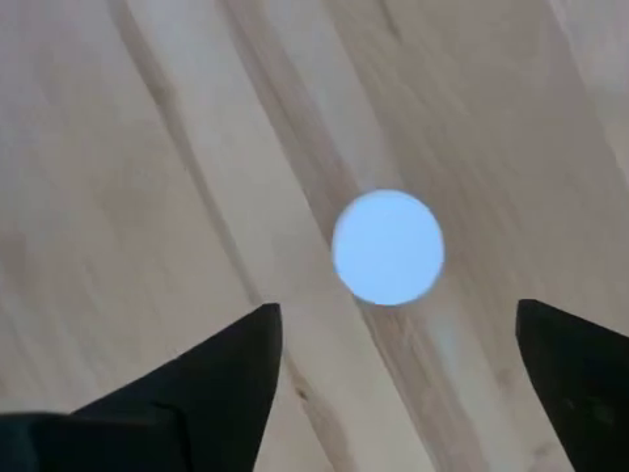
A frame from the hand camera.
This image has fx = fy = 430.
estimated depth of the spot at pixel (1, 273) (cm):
23.6
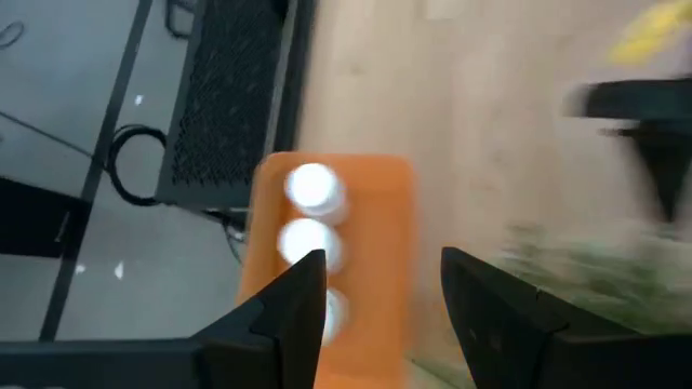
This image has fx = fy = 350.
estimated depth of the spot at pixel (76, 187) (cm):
138.5
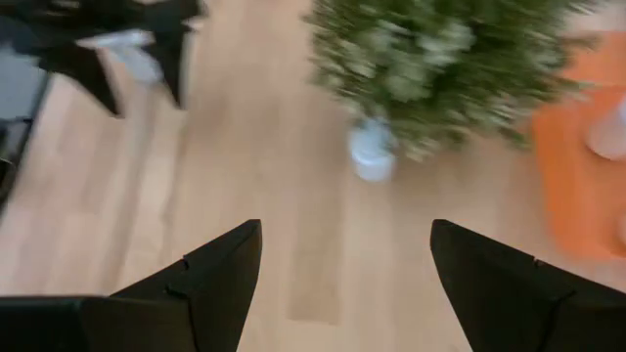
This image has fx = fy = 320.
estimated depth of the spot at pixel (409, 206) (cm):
30.8
